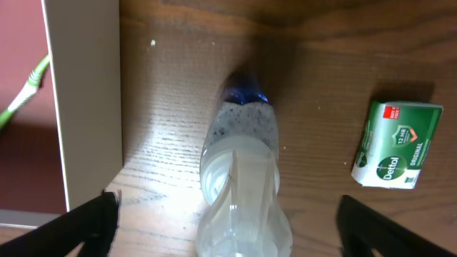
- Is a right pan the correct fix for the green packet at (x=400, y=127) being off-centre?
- yes
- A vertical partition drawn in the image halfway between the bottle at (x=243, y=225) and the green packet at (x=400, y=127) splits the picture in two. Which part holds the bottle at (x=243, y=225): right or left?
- left
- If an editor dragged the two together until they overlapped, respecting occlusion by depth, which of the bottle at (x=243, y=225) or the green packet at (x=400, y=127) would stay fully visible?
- the bottle
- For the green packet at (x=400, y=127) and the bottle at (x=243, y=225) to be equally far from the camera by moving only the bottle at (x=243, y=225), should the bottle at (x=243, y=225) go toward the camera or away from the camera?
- away from the camera
